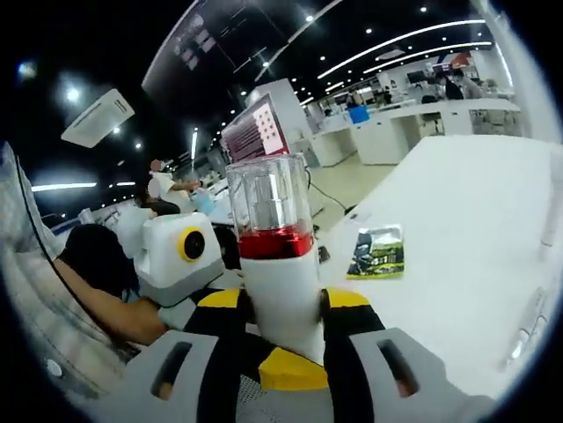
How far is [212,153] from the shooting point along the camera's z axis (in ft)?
14.57

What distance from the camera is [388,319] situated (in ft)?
0.70

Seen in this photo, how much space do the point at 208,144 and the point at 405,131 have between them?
437.5 cm

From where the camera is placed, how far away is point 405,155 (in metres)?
2.22

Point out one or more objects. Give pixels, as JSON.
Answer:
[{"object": "white table", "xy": [474, 229]}]

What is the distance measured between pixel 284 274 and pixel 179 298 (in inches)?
3.65

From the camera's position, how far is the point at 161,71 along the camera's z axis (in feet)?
1.48

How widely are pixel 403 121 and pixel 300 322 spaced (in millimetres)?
3022

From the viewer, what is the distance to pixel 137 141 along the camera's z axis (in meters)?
2.86

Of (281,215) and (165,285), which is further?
(165,285)

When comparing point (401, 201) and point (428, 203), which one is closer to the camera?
point (428, 203)

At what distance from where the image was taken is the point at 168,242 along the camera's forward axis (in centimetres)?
11.1

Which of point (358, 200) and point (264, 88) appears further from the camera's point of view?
point (264, 88)

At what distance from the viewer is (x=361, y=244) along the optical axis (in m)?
0.40

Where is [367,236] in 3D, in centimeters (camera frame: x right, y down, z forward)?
(20.0, 6.7, 40.7)

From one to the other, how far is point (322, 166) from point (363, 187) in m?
1.68

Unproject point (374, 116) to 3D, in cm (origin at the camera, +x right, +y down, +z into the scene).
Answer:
(156.8, -156.9, 264.7)

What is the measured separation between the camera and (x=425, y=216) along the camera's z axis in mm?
350
